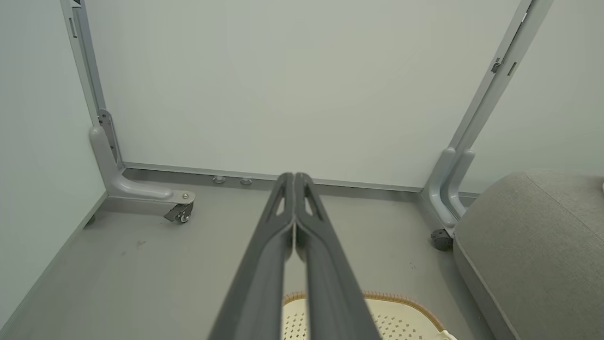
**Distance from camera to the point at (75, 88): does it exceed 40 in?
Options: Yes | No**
No

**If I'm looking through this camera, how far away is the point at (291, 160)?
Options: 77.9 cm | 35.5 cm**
77.9 cm

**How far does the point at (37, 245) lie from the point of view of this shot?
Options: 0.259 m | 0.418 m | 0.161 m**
0.418 m

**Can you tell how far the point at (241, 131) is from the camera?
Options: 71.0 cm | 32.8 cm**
71.0 cm

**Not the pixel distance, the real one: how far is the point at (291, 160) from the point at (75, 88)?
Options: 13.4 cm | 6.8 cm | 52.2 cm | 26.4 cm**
52.2 cm

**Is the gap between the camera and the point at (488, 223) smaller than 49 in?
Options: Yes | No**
Yes

